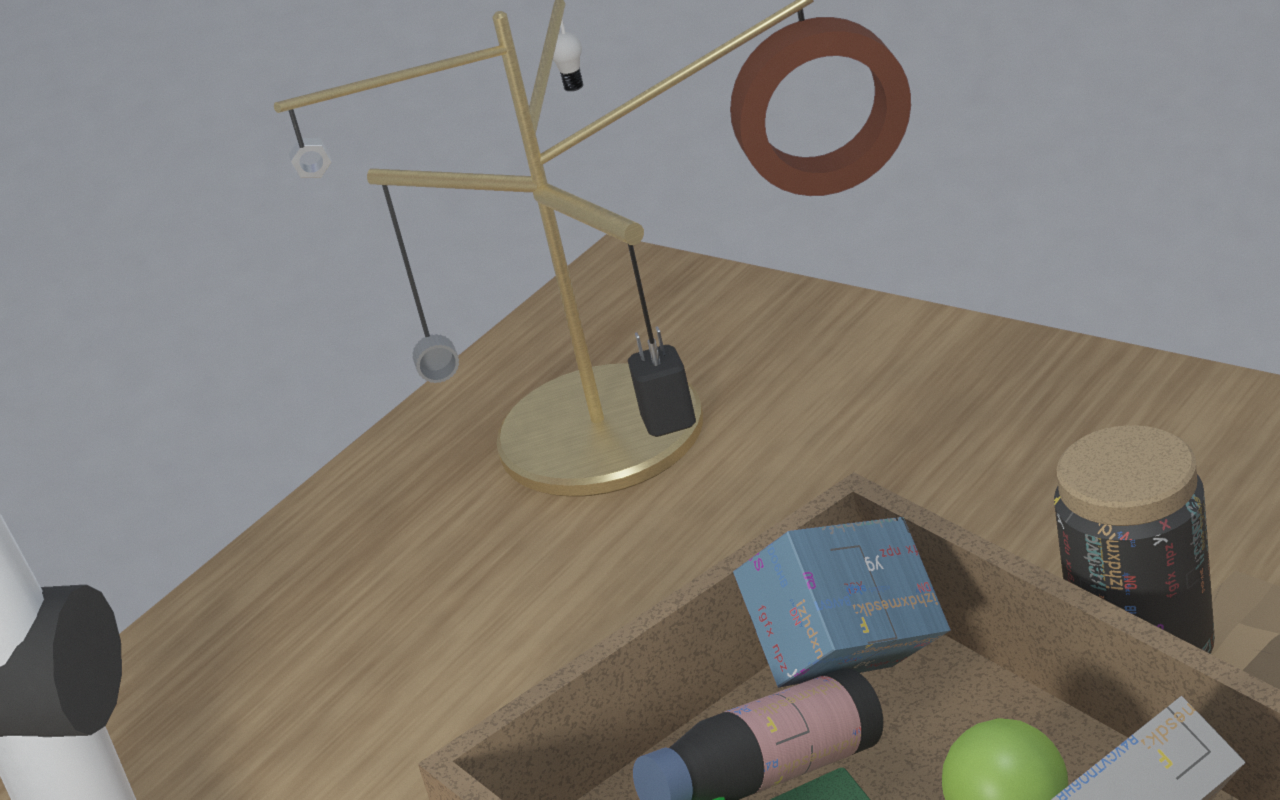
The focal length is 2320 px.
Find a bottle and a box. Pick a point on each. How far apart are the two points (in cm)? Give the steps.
Bottle: at (765, 741), depth ≈ 111.8 cm
Box: at (840, 599), depth ≈ 115.3 cm
Gap across the image ≈ 7.6 cm
Depth gap = 115.3 - 111.8 = 3.5 cm
Straight-line distance = √(gap across the image² + depth gap²) = √(7.6² + 3.5²) = 8.4 cm
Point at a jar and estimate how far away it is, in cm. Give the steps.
Position in the image: (1138, 528)
Opposite edges: (1124, 426), (1137, 616)
Size in pixels = √((1137 - 1124)² + (616 - 426)²) = 190 px
Physical size ≈ 9.7 cm
Distance = focal length · physical size / size in pixels = 2320 · 9.7 / 190 = 118.4 cm
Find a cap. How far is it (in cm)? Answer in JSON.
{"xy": [435, 358], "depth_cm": 151.6}
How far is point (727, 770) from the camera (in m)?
1.106
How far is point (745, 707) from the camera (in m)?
1.133
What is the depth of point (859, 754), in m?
1.204
